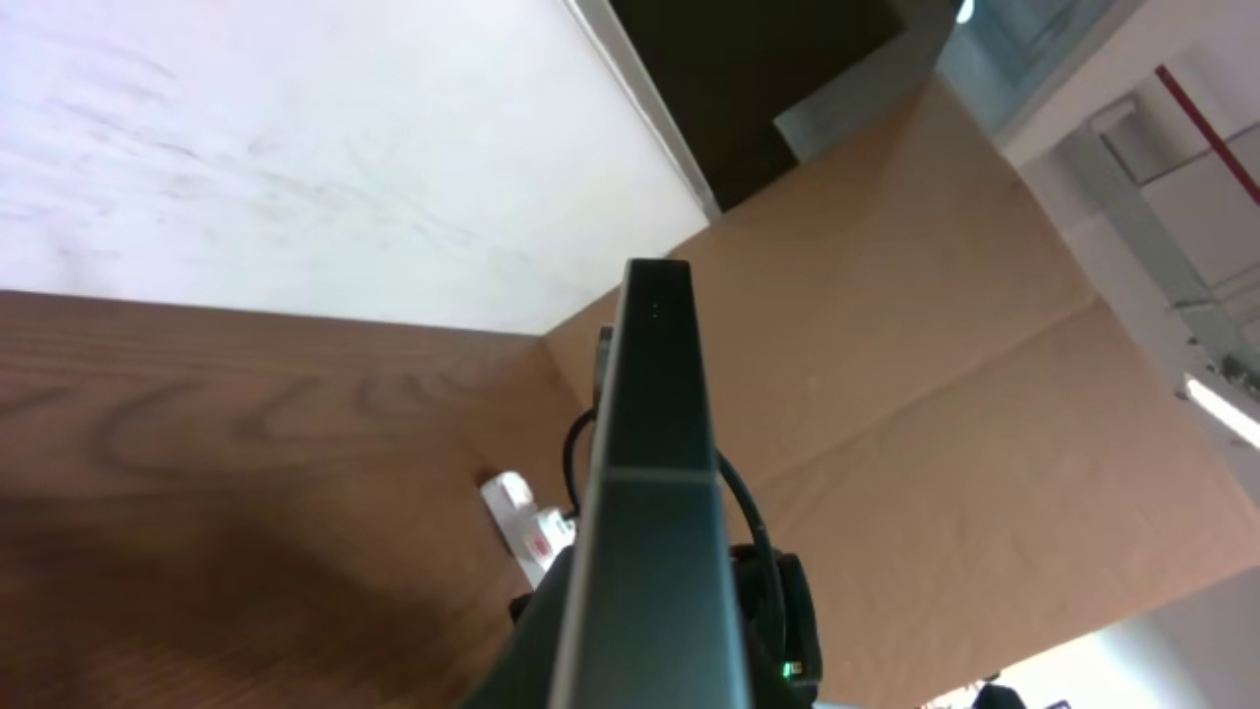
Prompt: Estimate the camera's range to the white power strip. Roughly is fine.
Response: 66 centimeters

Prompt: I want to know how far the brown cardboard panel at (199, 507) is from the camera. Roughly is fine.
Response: 40 centimeters

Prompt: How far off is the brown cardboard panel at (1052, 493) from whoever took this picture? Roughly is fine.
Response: 89 centimeters

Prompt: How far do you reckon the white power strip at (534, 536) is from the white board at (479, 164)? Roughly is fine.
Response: 37 centimeters

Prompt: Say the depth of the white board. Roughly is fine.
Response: 52 centimeters

